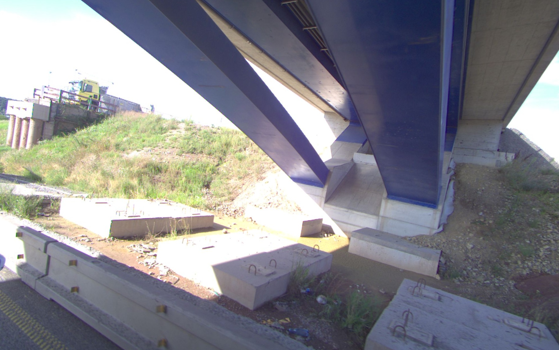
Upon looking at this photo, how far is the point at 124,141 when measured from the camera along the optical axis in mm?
21932

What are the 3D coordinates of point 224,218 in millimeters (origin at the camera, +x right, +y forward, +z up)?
(-2469, 13003, -1861)

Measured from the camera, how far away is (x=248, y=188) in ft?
55.8

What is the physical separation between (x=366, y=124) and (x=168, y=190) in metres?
11.8

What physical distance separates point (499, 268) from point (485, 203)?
3.82 metres

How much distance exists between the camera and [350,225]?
1390 centimetres

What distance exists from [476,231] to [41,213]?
15351 millimetres

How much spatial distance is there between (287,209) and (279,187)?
231 centimetres

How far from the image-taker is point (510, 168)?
48.9ft

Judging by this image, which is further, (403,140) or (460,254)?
(460,254)

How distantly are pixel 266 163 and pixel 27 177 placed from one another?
1266 centimetres

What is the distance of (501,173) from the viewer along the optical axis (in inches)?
589

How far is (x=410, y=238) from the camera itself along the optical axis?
11.7 metres

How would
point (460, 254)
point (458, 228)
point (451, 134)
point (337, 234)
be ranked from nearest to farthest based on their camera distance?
point (460, 254) < point (458, 228) < point (337, 234) < point (451, 134)

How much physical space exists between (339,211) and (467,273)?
5.80m

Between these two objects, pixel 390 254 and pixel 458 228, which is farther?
pixel 458 228

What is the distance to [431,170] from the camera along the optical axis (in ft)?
31.0

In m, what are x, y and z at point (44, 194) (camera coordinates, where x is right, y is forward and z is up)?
(-8.34, 10.39, -0.66)

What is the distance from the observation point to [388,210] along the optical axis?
42.9 ft

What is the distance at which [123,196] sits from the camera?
12980 mm

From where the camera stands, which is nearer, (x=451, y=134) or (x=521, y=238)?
(x=521, y=238)

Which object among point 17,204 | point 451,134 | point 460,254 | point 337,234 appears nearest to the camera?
point 17,204

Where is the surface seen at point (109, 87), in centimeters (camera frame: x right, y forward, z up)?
(-1722, 2991, 846)
